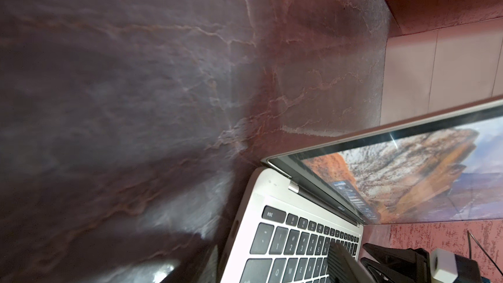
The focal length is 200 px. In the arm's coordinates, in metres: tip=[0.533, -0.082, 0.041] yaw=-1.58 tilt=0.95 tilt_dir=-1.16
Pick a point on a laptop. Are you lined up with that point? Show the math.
Laptop: pixel (462, 163)
Spot straight below the gripper: (247, 238)
Offset right in the picture: about 0.069 m
Offset up in the picture: about 0.039 m
Picture right, in the arm's axes = (cos(yaw), sin(yaw)) = (cos(-1.58), sin(-1.58)) = (-0.009, -1.000)
Picture up, in the arm's axes = (-sin(yaw), cos(yaw)) = (1.000, -0.009)
Move = offset right * picture right + offset up * picture up = 0.069 * (-0.009, -1.000) + 0.039 * (1.000, -0.009) = (0.038, -0.069) m
Goal = tip + move = (0.533, -0.082) + (0.038, -0.069) = (0.571, -0.151) m
Distance to move = sqrt(0.038^2 + (-0.069)^2) = 0.079 m
Lined up (within 0.02 m)? 0.079 >= 0.02, so no
